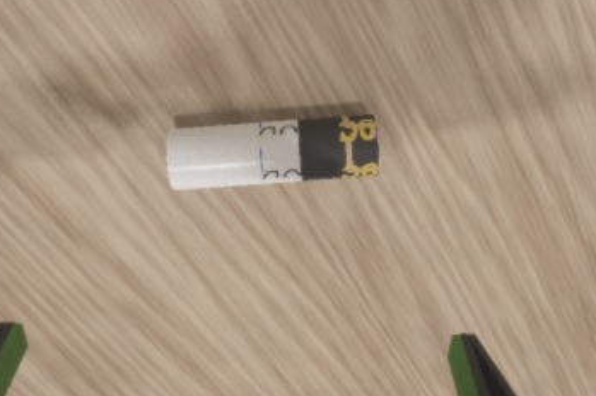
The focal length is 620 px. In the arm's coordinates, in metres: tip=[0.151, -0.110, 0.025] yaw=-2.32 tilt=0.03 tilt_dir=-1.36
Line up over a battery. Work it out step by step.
Battery: pixel (272, 152)
Going straight down, the gripper lands at: (249, 179)
Gap right in the image ≈ 0.007 m
Gap up in the image ≈ 0.010 m
Image right, in the arm's axes = (cos(yaw), sin(yaw)) = (cos(-2.32), sin(-2.32)) = (-0.681, -0.732)
Image up, in the arm's axes = (-sin(yaw), cos(yaw)) = (0.732, -0.681)
Move = gap right × image right + gap up × image up = 0.007 × (-0.681, -0.732) + 0.010 × (0.732, -0.681) = (0.003, -0.012) m
New position = tip + move = (0.151, -0.110) + (0.003, -0.012) = (0.154, -0.122) m
Length of the move = √(0.003² + (-0.012)²) = 0.012 m
Lined up before moving (within 0.02 m)? 0.012 < 0.02, so yes
